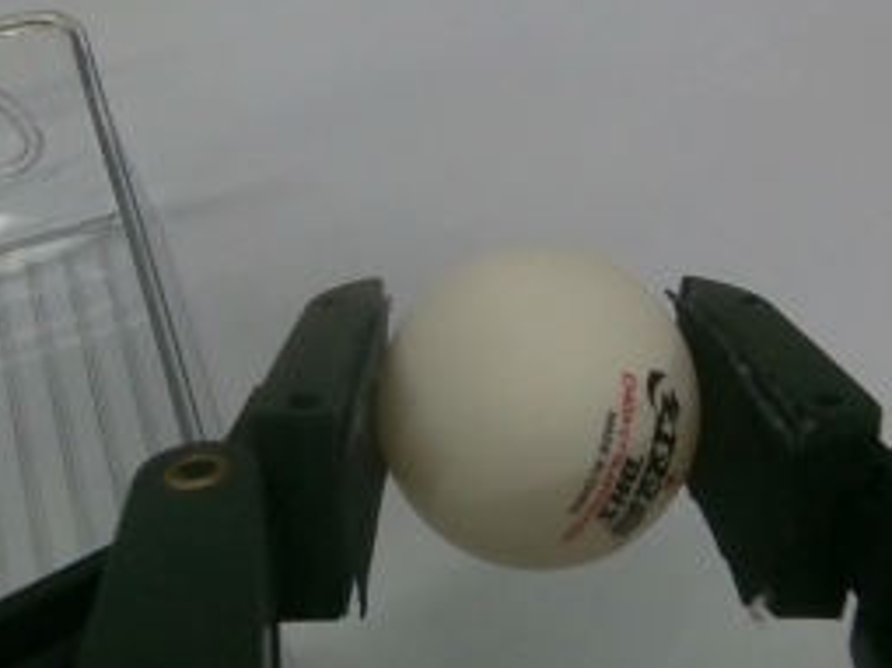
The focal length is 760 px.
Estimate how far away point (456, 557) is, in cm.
19.0
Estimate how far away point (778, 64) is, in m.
0.281
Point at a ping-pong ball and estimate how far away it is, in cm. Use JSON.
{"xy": [536, 407], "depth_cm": 7.8}
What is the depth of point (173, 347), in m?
0.210
